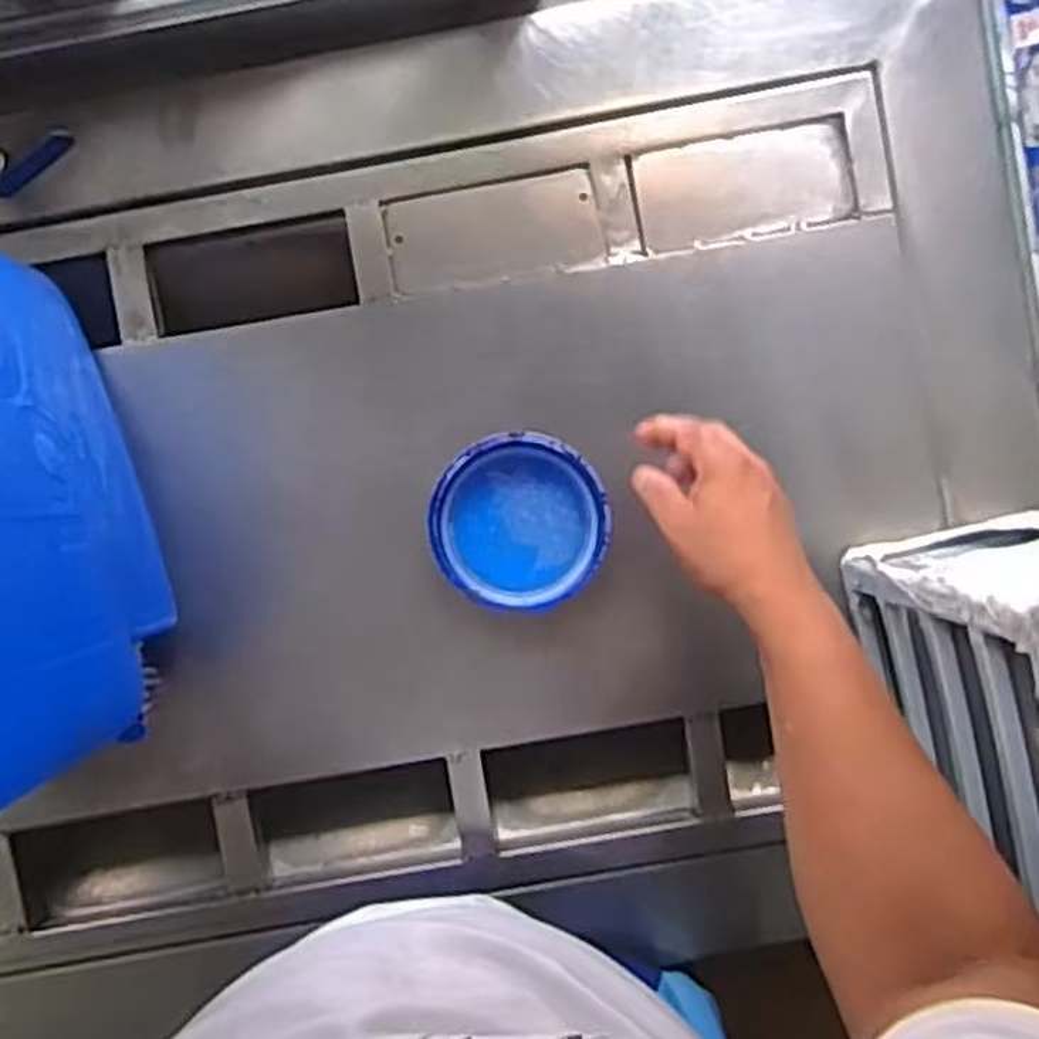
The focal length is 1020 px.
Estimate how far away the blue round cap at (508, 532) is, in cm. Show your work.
Edges: (427, 522), (611, 522)
Actual span ≈ 13.2 cm
Apparent span = 611 - 427 = 184 px
Depth = focal length * actual span / apparent span = 1020 * 13.2 / 184 = 73.2 cm
